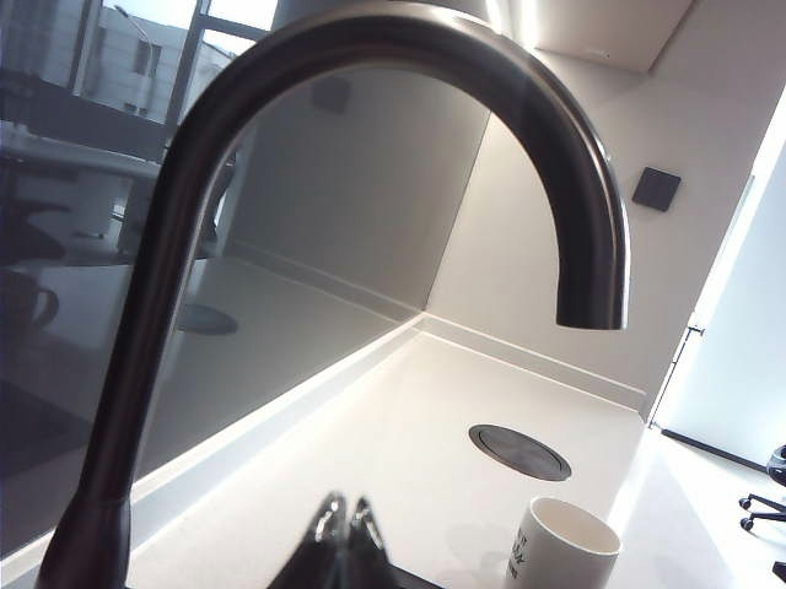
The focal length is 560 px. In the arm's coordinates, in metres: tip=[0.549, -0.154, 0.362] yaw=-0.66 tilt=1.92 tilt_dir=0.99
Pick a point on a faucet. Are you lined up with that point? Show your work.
Faucet: pixel (435, 42)
Going straight down, the gripper lands: below the picture
Gap right in the picture ≈ -0.005 m
Gap up in the picture ≈ 0.124 m
Picture right, in the arm's axes = (cos(yaw), sin(yaw)) = (cos(-0.66), sin(-0.66)) = (0.790, -0.613)
Picture up, in the arm's axes = (-sin(yaw), cos(yaw)) = (0.613, 0.790)
Move = gap right × picture right + gap up × picture up = -0.005 × (0.790, -0.613) + 0.124 × (0.613, 0.790) = (0.072, 0.101) m
New position = tip + move = (0.549, -0.154) + (0.072, 0.101) = (0.621, -0.053) m
Distance to move = √(0.072² + 0.101²) = 0.124 m
Lined up (within 0.02 m)? 0.124 ≥ 0.02, so no
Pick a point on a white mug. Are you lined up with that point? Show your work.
White mug: pixel (566, 549)
Going straight down, the gripper lands: below the picture
Gap right in the picture ≈ 0.194 m
Gap up in the picture ≈ 0.352 m
Picture right, in the arm's axes = (cos(yaw), sin(yaw)) = (cos(-0.66), sin(-0.66)) = (0.790, -0.613)
Picture up, in the arm's axes = (-sin(yaw), cos(yaw)) = (0.613, 0.790)
Move = gap right × picture right + gap up × picture up = 0.194 × (0.790, -0.613) + 0.352 × (0.613, 0.790) = (0.369, 0.159) m
New position = tip + move = (0.549, -0.154) + (0.369, 0.159) = (0.918, 0.005) m
Distance to move = √(0.369² + 0.159²) = 0.402 m
Lined up (within 0.02 m)? 0.402 ≥ 0.02, so no
